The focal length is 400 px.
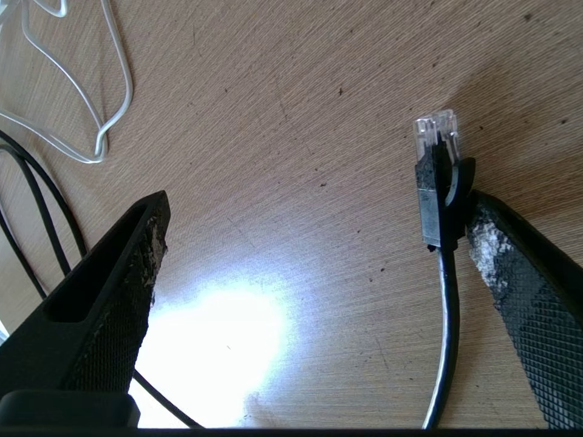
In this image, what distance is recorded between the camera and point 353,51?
13.2 centimetres

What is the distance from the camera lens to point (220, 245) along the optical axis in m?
0.23

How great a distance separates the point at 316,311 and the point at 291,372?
0.195ft

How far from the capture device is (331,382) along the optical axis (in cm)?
21.4

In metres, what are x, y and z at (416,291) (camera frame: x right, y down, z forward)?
(0.050, 0.029, 0.157)

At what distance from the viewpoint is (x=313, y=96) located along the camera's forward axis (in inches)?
5.85

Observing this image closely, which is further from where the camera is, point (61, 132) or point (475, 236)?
point (61, 132)

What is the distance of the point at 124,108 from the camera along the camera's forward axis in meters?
0.22

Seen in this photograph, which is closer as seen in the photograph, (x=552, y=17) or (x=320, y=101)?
(x=552, y=17)

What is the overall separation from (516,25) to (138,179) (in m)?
0.21

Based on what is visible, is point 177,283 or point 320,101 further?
point 177,283

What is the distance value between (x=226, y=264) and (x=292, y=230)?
6.3cm

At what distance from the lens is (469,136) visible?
4.89 inches

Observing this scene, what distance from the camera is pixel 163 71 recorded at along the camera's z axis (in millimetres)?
189

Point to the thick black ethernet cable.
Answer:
(447, 315)

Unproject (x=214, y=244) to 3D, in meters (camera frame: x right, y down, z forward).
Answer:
(-0.045, 0.016, 0.227)

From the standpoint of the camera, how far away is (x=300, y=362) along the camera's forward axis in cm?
22.5

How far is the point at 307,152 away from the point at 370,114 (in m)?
0.03
